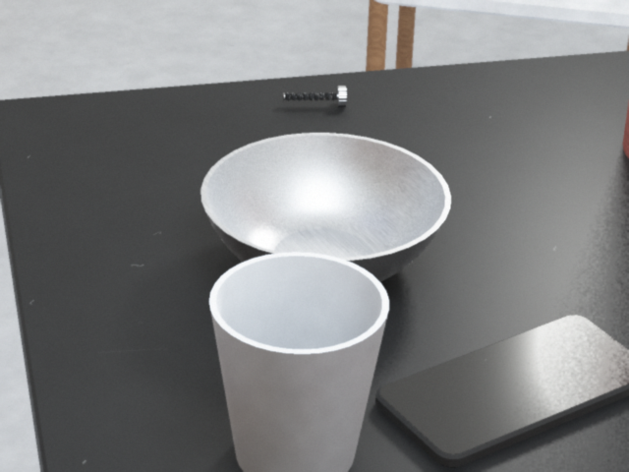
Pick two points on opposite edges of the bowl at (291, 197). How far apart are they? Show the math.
Physical size ≈ 14.2 cm
Edges: (203, 185), (444, 219)
Size in the image = √((444 - 203)² + (219 - 185)²) = 243 px
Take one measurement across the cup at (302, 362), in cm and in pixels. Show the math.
Physical size ≈ 7.4 cm
Edges: (220, 362), (375, 362)
Size in the image = 375 - 220 = 155 px
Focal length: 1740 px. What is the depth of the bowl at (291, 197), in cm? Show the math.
Distance = focal length × physical size / size in the image = 1740 × 14.2 / 243 = 101.7 cm
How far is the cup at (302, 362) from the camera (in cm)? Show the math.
Distance = focal length × physical size / size in the image = 1740 × 7.4 / 155 = 83.1 cm
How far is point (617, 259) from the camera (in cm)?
104.4
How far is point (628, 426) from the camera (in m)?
0.907
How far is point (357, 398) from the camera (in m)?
0.833
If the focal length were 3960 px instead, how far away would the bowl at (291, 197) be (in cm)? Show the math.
Distance = focal length × physical size / size in the image = 3960 × 14.2 / 243 = 231.4 cm
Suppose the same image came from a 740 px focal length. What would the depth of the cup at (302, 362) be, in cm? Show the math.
Distance = focal length × physical size / size in the image = 740 × 7.4 / 155 = 35.3 cm
